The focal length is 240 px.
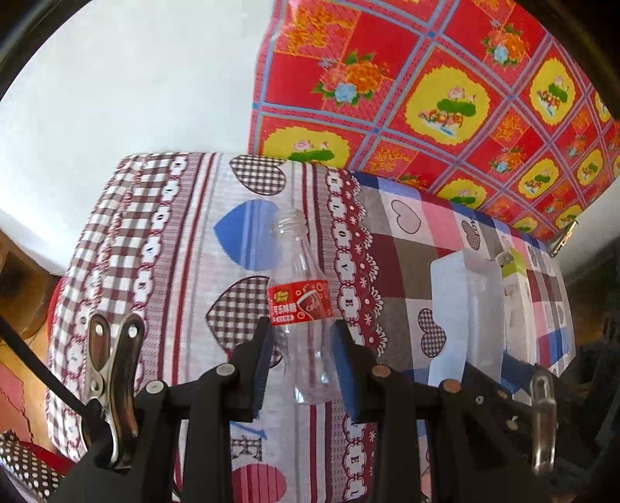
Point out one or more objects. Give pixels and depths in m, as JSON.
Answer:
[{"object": "heart-patterned counter", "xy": [174, 252], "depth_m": 0.211}]

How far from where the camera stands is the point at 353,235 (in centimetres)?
26.2

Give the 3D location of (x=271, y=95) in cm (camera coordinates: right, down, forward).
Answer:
(-3.1, -18.1, 20.8)

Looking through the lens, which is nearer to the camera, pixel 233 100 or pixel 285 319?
pixel 285 319

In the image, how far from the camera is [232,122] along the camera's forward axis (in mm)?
243

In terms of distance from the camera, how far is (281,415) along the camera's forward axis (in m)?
0.17

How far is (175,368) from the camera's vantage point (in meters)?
0.17

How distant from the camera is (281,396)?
0.18m

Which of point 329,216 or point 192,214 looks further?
point 329,216

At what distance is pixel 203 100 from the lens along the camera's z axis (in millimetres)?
209

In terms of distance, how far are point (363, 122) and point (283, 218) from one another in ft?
0.68

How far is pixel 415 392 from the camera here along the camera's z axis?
6.8 centimetres

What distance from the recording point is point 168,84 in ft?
0.59

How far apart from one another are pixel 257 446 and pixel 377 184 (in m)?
0.34

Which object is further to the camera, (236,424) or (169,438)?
(236,424)

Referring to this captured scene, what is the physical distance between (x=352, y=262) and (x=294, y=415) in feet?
0.53

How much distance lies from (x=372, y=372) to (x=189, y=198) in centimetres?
24.9

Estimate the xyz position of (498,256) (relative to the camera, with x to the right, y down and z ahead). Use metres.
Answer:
(0.347, -0.013, 0.308)
